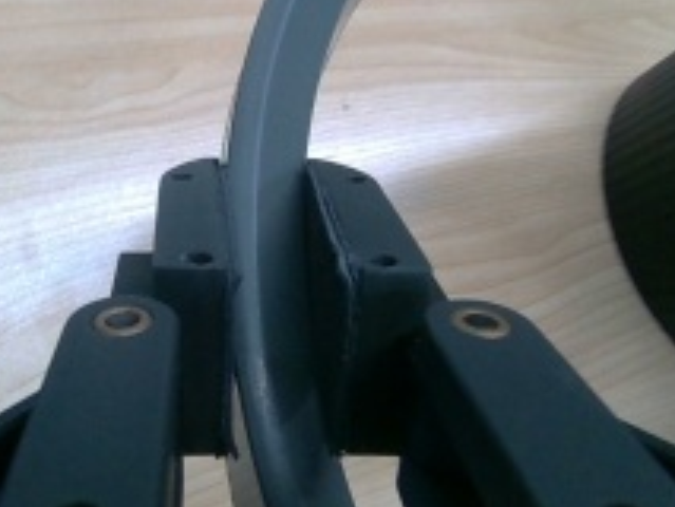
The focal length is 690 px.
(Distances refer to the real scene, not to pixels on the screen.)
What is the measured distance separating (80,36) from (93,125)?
0.040m

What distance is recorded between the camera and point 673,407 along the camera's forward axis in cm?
34.5

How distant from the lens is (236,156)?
0.331ft

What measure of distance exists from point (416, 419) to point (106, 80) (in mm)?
229

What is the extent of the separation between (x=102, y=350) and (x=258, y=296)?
0.029 meters

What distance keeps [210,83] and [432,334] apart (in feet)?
0.768

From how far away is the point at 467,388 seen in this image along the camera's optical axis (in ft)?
0.228

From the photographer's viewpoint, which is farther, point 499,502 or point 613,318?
point 613,318

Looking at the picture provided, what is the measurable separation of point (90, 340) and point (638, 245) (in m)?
0.324

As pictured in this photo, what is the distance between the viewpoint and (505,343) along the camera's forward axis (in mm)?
77

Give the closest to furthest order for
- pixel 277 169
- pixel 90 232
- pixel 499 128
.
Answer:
pixel 277 169
pixel 90 232
pixel 499 128

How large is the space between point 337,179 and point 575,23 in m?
0.340

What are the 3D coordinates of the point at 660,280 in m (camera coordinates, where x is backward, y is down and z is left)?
(-0.344, 0.012, -0.145)

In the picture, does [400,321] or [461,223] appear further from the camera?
[461,223]

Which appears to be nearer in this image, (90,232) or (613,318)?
(90,232)

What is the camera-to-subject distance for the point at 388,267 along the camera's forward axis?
0.269ft

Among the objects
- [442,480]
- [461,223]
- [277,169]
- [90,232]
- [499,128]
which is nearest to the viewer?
[442,480]

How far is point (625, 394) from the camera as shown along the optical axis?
335 mm

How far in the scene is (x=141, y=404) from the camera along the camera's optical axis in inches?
2.46

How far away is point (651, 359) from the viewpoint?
348mm

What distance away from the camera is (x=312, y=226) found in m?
0.097

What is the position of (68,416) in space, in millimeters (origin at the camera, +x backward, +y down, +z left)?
(-60, 15, 25)

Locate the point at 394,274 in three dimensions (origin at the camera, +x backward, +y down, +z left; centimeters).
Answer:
(-8.2, 0.2, -0.6)
